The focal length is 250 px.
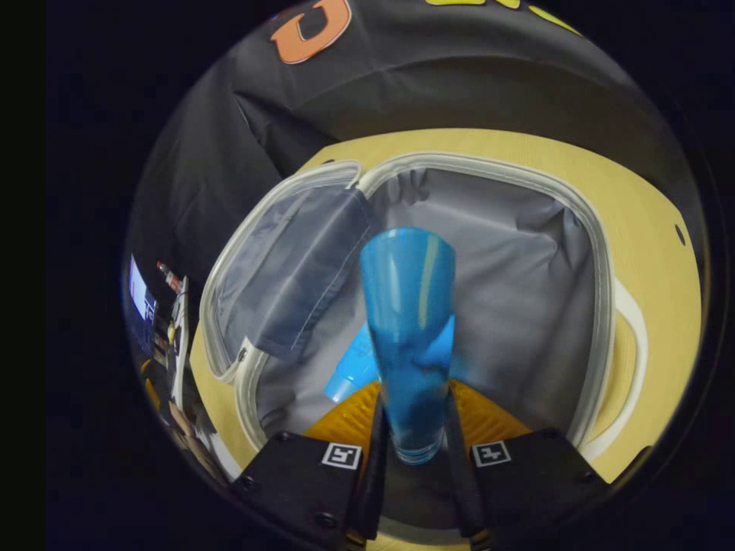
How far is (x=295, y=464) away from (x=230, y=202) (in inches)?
33.38

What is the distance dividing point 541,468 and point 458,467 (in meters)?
0.028

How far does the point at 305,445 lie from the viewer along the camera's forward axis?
68mm

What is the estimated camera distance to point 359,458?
62mm

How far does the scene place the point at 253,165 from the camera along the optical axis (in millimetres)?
601

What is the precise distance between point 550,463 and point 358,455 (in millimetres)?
65

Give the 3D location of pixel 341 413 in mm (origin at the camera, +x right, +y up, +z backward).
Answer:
(-14, -70, -97)

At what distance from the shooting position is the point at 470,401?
0.096 m

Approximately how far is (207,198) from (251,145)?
0.894 ft

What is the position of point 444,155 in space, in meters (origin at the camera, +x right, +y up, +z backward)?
(0.083, 0.163, -0.256)

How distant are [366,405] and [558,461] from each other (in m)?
0.087

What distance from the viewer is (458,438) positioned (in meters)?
0.071

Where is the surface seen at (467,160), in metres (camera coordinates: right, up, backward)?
(0.104, 0.150, -0.238)

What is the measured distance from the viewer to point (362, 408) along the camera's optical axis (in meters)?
0.100

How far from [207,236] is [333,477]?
1014mm

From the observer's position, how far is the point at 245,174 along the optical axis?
622 millimetres

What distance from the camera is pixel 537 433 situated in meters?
0.056

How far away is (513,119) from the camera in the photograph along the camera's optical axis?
1.347ft
